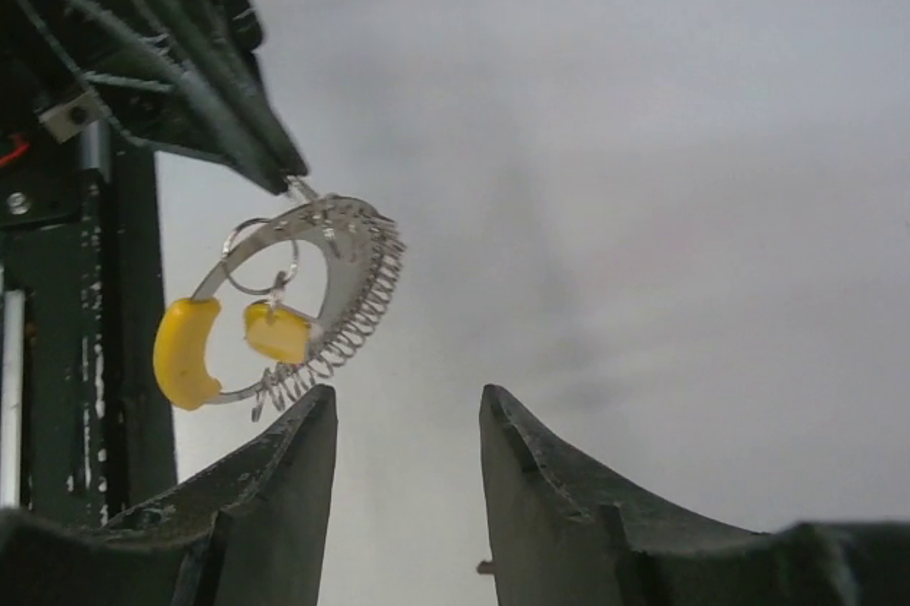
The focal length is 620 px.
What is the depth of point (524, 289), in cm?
41.5
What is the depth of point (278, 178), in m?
0.17
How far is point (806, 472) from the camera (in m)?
0.38
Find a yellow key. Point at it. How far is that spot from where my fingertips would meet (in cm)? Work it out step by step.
Where the fingertips would meet: pixel (407, 401), depth ≈ 14.9 cm
Yellow key: pixel (277, 330), depth ≈ 20.8 cm
Ahead = object depth - fingertip depth = 20.8 - 14.9 = 5.9 cm
Right of the fingertips ≈ -4.4 cm
Down from the fingertips ≈ -1.7 cm
Straight-line distance = √(ahead² + right² + down²) = √(5.9² + (-4.4)² + (-1.7)²) = 7.6 cm
